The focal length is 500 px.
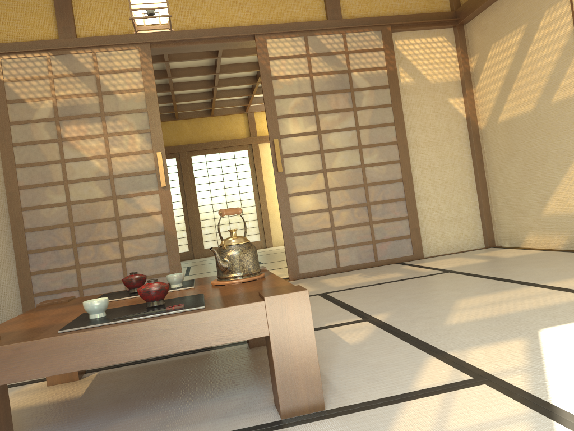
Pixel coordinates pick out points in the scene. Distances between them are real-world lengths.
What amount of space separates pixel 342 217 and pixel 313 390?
3.27 m

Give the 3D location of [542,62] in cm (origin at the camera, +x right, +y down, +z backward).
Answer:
(206, -123, -399)

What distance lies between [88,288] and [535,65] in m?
4.16

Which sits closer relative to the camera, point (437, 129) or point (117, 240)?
point (117, 240)

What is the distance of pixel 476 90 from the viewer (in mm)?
4940

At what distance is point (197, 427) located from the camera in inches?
56.5

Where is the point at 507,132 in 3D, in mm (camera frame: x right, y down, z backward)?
(2018, -758, -4559)

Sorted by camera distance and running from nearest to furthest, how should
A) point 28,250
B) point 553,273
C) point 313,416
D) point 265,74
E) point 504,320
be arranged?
1. point 313,416
2. point 504,320
3. point 553,273
4. point 28,250
5. point 265,74

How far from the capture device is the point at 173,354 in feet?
7.70

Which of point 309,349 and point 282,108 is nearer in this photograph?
point 309,349

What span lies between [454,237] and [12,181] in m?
4.05

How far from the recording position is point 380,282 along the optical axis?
3672 mm

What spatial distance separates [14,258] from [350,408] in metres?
3.75

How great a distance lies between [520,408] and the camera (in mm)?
1265

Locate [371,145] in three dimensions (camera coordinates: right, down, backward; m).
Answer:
(0.80, -0.66, -4.70)

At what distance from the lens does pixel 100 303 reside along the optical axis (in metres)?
1.48

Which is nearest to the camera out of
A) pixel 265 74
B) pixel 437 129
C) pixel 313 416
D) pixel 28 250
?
pixel 313 416

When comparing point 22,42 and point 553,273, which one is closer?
point 553,273

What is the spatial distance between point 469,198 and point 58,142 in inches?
152

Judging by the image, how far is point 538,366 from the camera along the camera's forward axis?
1.54 meters

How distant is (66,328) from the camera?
138cm

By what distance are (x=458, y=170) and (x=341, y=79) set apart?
1.48 metres

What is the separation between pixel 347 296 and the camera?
327 centimetres
